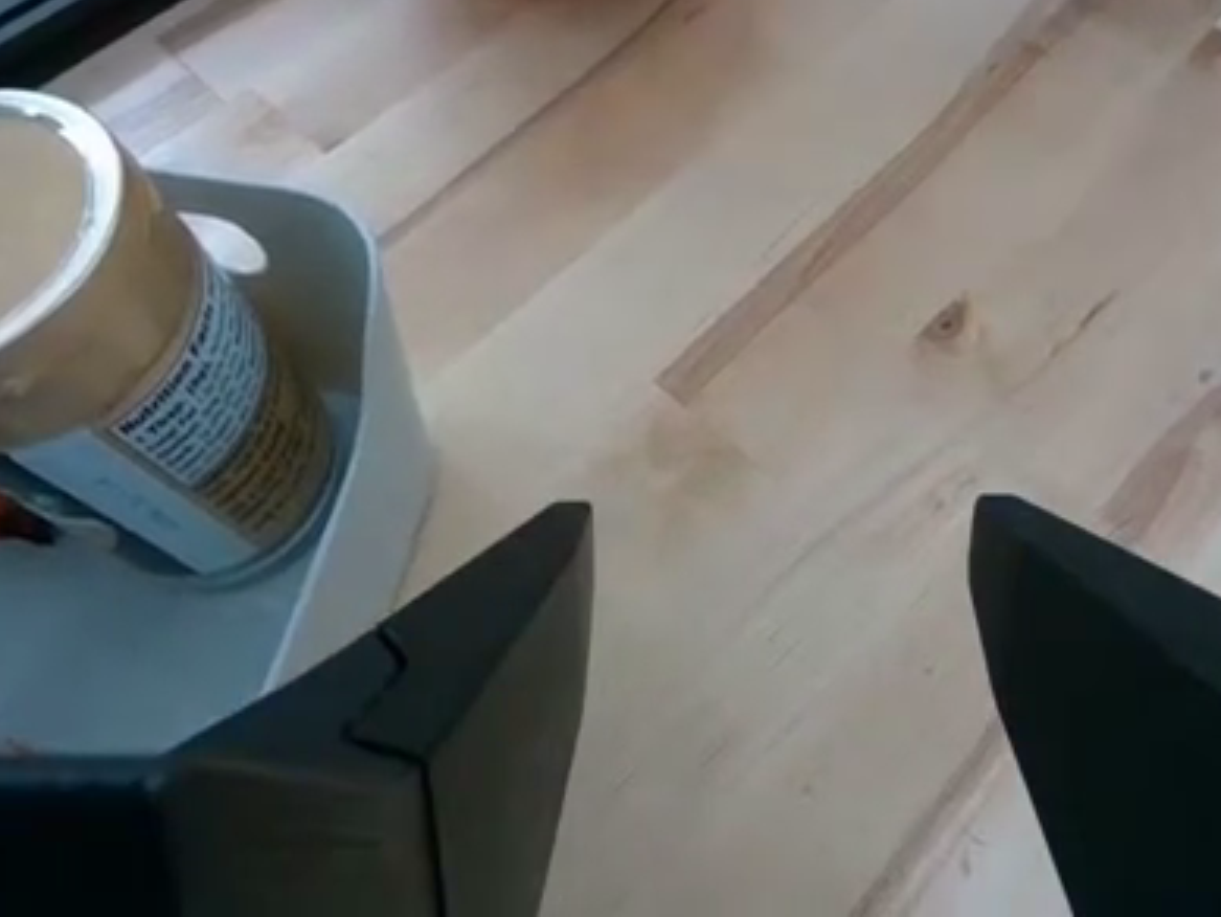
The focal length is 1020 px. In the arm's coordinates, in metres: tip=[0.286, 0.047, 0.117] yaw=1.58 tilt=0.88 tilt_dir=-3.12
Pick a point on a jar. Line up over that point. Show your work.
Jar: pixel (26, 325)
Spot straight below the gripper: (751, 751)
Offset right in the picture ≈ -0.110 m
Offset up in the picture ≈ 0.042 m
Picture right, in the arm's axes = (cos(yaw), sin(yaw)) = (cos(1.58), sin(1.58)) = (-0.009, 1.000)
Picture up, in the arm's axes = (-sin(yaw), cos(yaw)) = (-1.000, -0.009)
Move = offset right × picture right + offset up × picture up = -0.110 × (-0.009, 1.000) + 0.042 × (-1.000, -0.009) = (-0.041, -0.110) m
Target = tip + move = (0.286, 0.047) + (-0.041, -0.110) = (0.245, -0.063) m
Length of the move = √((-0.041)² + (-0.110)²) = 0.117 m
Lined up before the move (within 0.02 m)? 0.117 ≥ 0.02, so no
